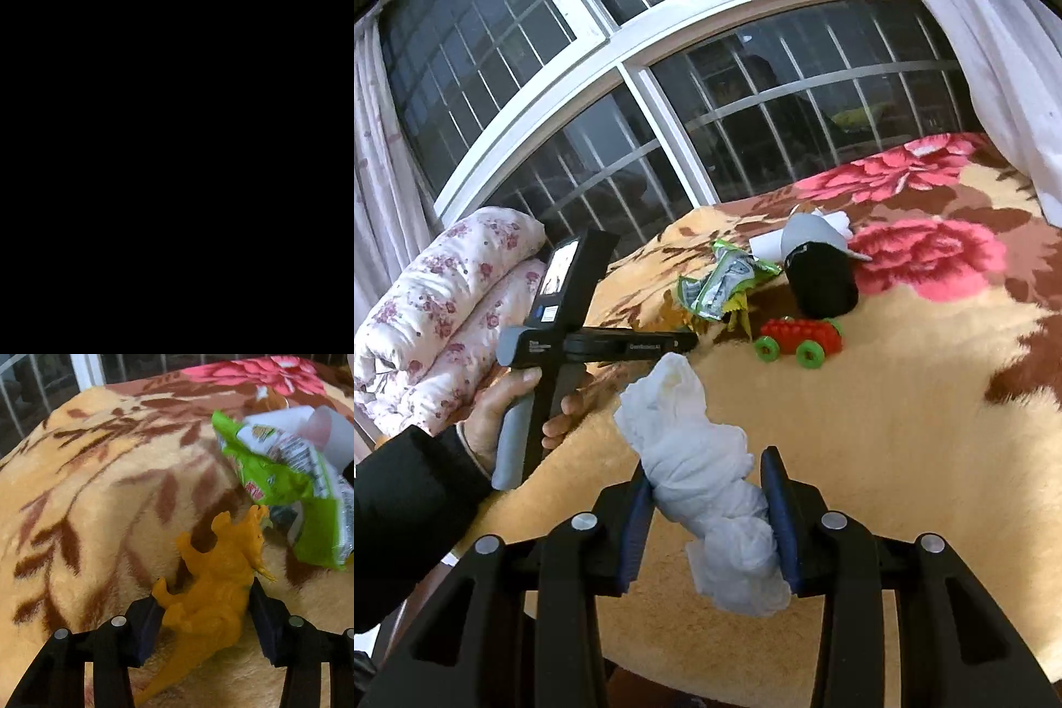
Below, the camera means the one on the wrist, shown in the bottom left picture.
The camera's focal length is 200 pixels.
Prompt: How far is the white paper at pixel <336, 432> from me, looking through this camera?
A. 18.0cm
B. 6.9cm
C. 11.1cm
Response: C.

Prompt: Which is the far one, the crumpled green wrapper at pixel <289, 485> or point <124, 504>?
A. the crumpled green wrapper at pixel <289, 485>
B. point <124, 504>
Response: B.

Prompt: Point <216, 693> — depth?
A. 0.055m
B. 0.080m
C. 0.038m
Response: B.

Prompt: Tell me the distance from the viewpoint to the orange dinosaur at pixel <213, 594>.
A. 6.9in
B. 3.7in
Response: B.

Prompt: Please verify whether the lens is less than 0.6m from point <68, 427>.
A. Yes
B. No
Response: A.

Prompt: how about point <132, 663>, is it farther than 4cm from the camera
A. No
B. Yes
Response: B.

